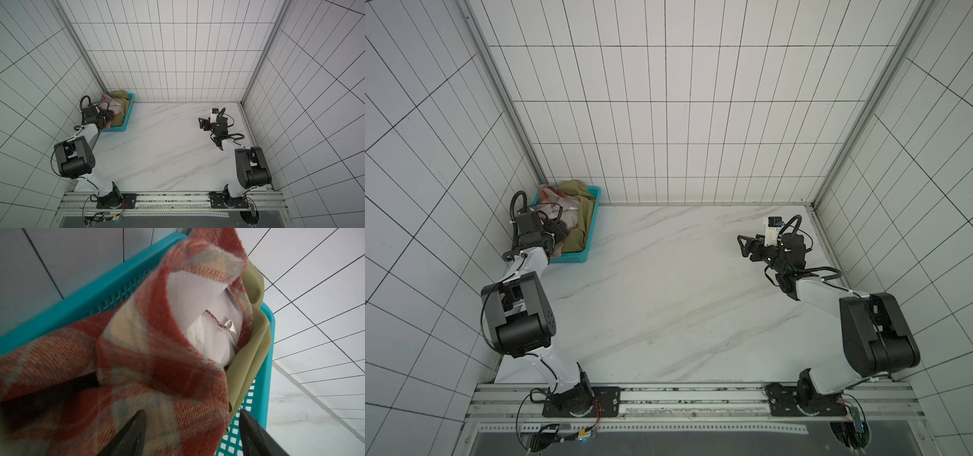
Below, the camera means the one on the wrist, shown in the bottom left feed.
The segment joining the olive skirt @ x=251, y=350 and the teal basket @ x=267, y=366 has a length of 2.3in.
The segment joining pixel x=294, y=430 and pixel x=265, y=365 has a length of 10.2in.
The segment joining pixel x=234, y=394 and pixel x=40, y=262 has a length of 9.4in.
The segment joining pixel x=82, y=314 and pixel x=242, y=424 has a length of 7.1in.
